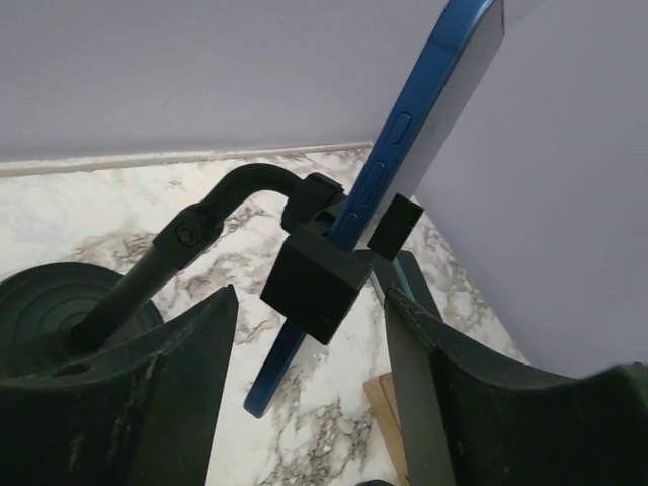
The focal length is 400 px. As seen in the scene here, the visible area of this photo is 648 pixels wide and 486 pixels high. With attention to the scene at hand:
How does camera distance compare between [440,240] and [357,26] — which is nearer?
[357,26]

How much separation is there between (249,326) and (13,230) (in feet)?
0.614

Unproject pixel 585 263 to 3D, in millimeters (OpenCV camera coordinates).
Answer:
(542, 33, 822)

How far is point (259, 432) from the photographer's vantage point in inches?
12.09

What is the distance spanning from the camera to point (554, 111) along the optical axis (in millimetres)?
778

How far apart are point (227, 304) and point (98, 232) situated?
21.8cm

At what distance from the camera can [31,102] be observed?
25.1 cm

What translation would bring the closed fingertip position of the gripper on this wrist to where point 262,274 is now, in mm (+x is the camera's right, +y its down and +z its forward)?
(-59, 9, 255)

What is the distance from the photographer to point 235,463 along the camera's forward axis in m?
0.280

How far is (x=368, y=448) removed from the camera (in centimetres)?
38.3

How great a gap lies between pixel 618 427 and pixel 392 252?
0.124 metres

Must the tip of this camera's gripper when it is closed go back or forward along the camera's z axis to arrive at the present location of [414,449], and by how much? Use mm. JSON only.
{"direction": "back", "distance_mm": 52}

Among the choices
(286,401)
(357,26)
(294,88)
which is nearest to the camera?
(286,401)

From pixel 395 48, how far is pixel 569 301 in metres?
0.666

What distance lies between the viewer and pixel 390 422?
15.92 inches

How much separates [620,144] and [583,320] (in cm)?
36.9

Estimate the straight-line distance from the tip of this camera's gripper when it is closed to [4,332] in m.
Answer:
0.177

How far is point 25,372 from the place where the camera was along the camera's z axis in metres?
0.207

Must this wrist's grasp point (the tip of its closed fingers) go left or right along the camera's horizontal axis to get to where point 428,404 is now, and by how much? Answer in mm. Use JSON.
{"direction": "right", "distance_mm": 28}

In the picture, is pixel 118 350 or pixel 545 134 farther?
pixel 545 134

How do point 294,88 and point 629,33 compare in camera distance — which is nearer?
point 294,88

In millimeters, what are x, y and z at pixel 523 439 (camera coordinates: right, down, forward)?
(25, 25, 50)

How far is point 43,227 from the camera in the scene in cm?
26.9

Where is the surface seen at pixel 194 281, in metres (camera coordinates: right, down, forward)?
(-0.113, 0.029, 0.339)

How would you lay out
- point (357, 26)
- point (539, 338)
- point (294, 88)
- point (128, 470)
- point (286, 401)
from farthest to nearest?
point (539, 338), point (294, 88), point (357, 26), point (286, 401), point (128, 470)

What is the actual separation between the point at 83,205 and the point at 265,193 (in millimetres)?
218

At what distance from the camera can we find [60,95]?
26.0 centimetres
